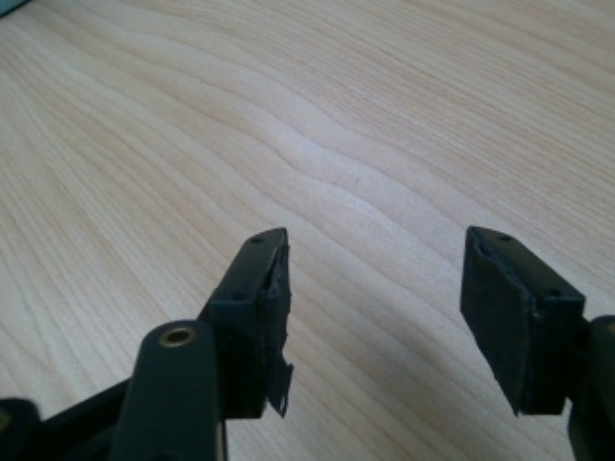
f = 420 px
Query: I need the actual distance from the spot at pixel column 43, row 264 to the spot at pixel column 585, row 93, not the on-screen one. Use centimetres. Just the number.
Result: 22.0
Query: Distance, the spot at pixel column 287, row 204 to the spot at pixel column 500, row 139? Use centimetres. Just the number.
Result: 8.6
Query: I want to know how far the spot at pixel column 419, row 352 is from the spot at pixel column 408, row 377. Use centimetres. Just the number.
Result: 0.8
Query: Is the distance from the camera to the spot at pixel column 585, row 93 greater than the distance to the spot at pixel column 575, row 229? (yes/no)
Result: yes
Query: the depth at the spot at pixel column 419, row 352? Use centimetres. Just the number.
Result: 12.6
Query: The spot at pixel column 287, row 204 closer than 10 cm to the lens? (yes/no)
Result: no
Query: Let me know the depth of the spot at pixel column 43, row 264. Use centimetres. Just the number.
Result: 16.1
Query: Can you tell how far the spot at pixel column 408, row 377 is from the camera? Use centimetres. Just the number.
Result: 12.3
